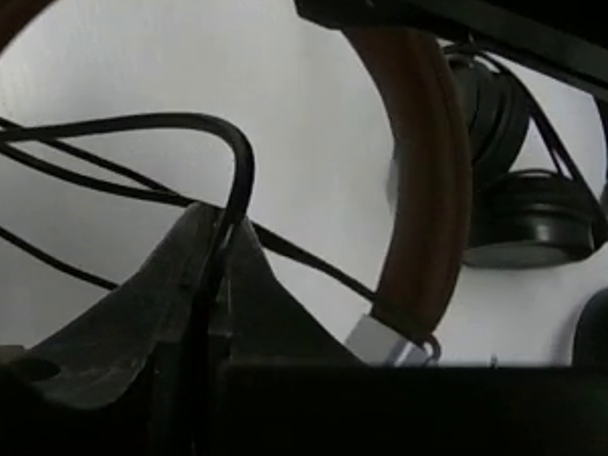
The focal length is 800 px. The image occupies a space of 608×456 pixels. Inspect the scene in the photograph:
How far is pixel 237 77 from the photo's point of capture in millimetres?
377

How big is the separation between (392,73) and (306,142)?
0.172m

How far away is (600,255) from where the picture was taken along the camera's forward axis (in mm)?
479

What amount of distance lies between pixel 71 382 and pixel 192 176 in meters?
0.298

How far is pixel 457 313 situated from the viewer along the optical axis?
1.403 ft

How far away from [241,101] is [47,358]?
308 mm

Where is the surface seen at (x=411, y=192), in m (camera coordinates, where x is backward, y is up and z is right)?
(-0.231, 0.010, 0.030)

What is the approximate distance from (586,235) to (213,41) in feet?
0.663

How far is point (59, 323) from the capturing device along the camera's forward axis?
13.11 inches

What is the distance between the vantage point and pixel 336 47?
0.404 meters

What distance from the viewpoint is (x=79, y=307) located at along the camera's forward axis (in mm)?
337

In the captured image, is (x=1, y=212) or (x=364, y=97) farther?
(x=364, y=97)

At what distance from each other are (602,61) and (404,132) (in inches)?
4.03

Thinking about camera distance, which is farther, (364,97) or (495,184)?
(364,97)

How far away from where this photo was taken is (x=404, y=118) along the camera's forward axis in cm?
22.5

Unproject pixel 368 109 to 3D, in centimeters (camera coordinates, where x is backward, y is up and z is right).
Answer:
(-41.1, 6.2, 3.3)

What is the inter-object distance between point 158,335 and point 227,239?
3.9 cm

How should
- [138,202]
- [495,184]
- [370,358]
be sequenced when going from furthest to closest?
1. [495,184]
2. [138,202]
3. [370,358]

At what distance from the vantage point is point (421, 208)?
22.9 cm

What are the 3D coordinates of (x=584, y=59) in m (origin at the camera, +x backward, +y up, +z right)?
(-0.129, 0.027, 0.045)

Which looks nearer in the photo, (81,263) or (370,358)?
(370,358)

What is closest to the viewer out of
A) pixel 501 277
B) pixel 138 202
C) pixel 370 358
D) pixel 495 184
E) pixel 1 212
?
pixel 370 358

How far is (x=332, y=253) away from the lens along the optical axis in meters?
0.395
